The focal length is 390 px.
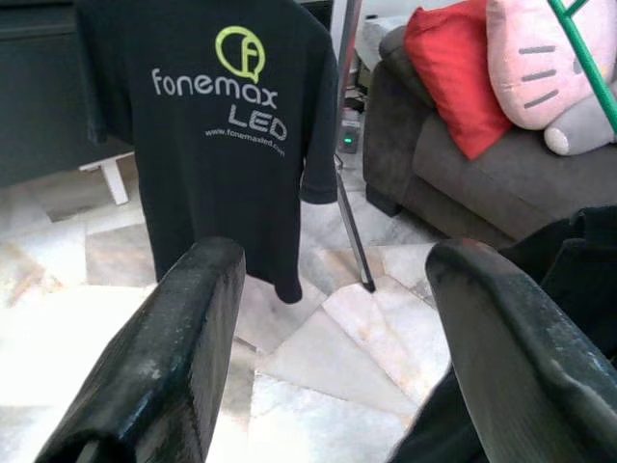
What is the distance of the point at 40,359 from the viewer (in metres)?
0.838

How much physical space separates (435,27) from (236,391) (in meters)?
0.883

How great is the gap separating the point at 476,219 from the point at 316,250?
1.456 feet

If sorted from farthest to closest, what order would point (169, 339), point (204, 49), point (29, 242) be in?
point (29, 242) → point (204, 49) → point (169, 339)

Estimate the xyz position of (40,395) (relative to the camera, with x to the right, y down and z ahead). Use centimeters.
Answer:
(-54.8, 33.4, 78.5)

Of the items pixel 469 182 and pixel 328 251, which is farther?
pixel 328 251

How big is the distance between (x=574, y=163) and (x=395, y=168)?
1.457 feet

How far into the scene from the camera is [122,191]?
3.882 feet

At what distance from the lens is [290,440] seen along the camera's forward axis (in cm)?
76.7

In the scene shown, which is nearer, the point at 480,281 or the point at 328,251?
the point at 480,281

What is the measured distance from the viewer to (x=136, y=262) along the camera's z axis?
1.054m

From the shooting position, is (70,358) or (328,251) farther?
(328,251)

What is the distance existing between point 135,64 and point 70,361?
65.5cm

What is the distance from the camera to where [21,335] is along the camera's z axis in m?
0.874

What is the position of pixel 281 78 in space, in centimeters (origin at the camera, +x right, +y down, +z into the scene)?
(-4.0, -20.6, 52.7)

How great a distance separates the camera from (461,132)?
90.2cm

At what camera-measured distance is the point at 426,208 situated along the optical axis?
1.132 metres

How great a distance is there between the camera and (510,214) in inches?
36.14

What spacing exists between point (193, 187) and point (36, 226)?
0.750 meters

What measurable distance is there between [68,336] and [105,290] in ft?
0.441

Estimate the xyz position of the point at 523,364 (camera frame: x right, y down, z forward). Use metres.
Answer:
(0.033, 0.021, 0.061)

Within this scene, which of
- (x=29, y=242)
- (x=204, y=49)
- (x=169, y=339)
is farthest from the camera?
(x=29, y=242)

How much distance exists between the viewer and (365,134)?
118.7 centimetres
